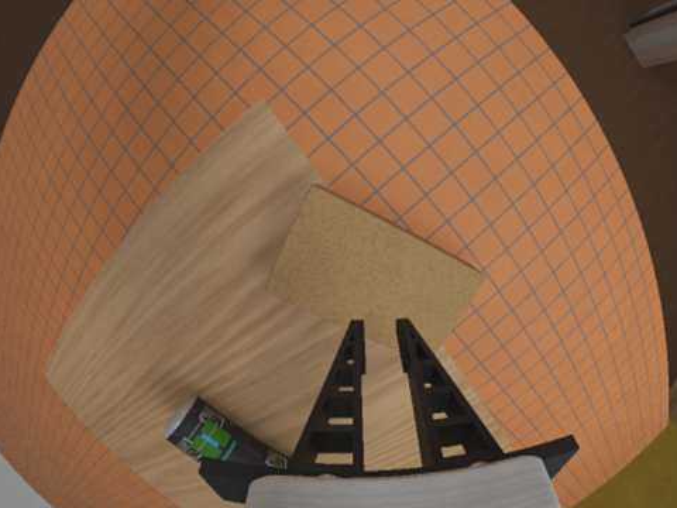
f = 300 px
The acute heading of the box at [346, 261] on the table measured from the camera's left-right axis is 26 degrees.
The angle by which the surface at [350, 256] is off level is 0 degrees.
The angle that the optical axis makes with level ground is 75 degrees.
